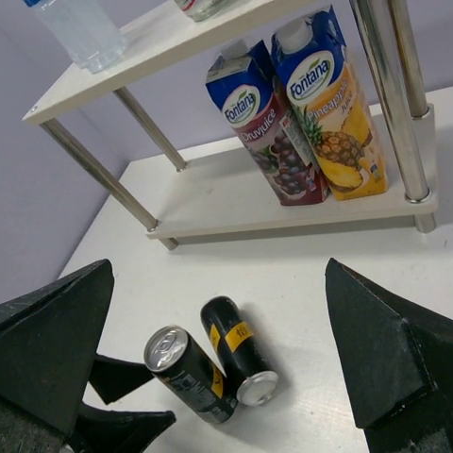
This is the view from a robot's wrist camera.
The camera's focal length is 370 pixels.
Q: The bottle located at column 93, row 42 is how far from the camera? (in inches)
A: About 17.6 in
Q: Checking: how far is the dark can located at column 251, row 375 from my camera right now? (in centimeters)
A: About 43.4 cm
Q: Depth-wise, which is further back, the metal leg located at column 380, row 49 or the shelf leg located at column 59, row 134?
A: The shelf leg
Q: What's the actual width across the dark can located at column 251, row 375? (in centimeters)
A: About 5.0 cm
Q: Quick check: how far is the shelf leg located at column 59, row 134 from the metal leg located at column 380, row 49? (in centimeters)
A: About 45.5 cm
